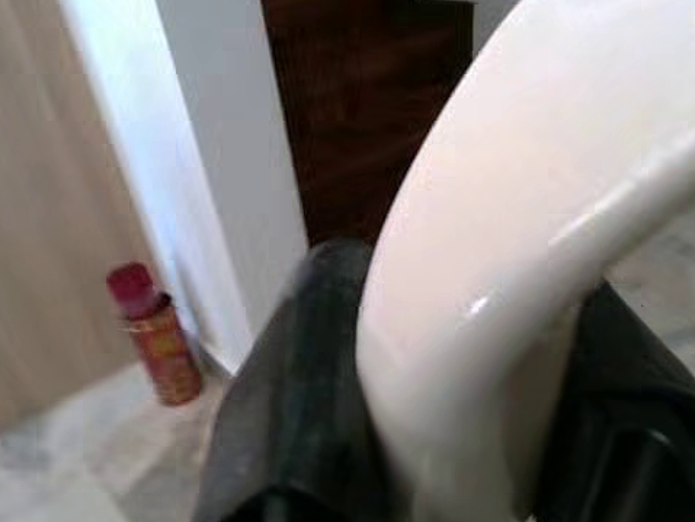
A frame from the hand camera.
Tell me the distance from the viewpoint to the surface at x=188, y=112.
a: 178.5 cm
b: 82.0 cm
b
Does the camera see the surface at x=146, y=86 at a greater distance than the surface at x=633, y=117?
a: No
b: Yes
b
Report the point-to-point distance between the surface at x=146, y=86 and the surface at x=175, y=316.
a: 92.6 cm
b: 47.2 cm
b
